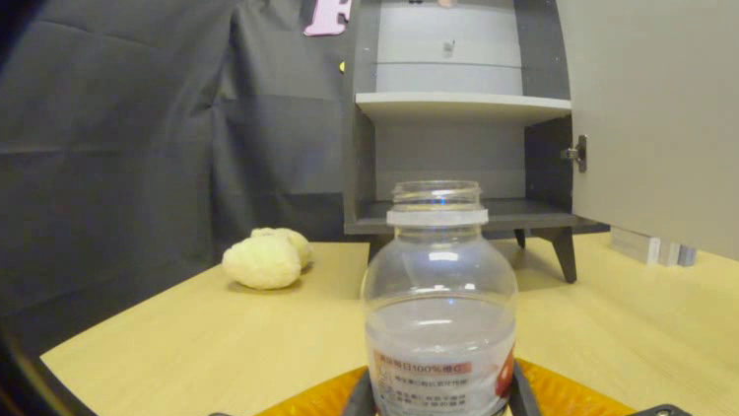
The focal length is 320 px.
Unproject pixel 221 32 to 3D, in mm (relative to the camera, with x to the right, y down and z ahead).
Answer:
(-754, -907, 1149)

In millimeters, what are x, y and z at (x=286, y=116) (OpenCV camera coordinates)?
(-317, -371, 1088)

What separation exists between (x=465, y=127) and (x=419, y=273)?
645mm

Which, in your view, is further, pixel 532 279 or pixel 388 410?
pixel 532 279

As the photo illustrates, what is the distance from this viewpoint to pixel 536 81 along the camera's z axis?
57.6 cm

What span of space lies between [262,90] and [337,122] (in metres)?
0.372

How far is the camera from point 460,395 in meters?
0.094

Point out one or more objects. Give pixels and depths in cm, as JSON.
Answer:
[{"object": "worktop", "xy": [198, 346], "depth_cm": 34.0}, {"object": "white shelf", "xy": [461, 104], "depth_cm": 44.8}, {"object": "bottle", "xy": [439, 354], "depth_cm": 9.5}]

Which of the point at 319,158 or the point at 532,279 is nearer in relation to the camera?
the point at 532,279

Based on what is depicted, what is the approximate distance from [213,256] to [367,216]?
32.13 inches

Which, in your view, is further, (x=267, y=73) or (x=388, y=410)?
(x=267, y=73)

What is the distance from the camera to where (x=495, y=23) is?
65.2 centimetres

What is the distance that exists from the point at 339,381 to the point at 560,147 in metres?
0.553

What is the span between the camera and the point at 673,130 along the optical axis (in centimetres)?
20.0

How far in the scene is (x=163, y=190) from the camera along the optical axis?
911mm

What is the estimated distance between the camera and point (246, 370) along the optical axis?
11.80 inches

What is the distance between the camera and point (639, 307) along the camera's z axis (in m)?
0.322

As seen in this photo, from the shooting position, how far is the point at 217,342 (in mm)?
357
